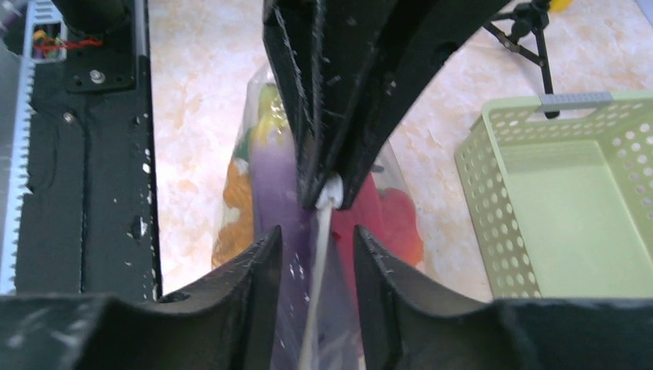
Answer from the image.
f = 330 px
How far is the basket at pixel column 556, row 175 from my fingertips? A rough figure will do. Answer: 361 millimetres
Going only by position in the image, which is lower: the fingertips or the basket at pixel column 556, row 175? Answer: The fingertips
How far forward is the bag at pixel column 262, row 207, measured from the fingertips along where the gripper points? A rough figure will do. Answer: 17 millimetres
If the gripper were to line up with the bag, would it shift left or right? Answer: Left
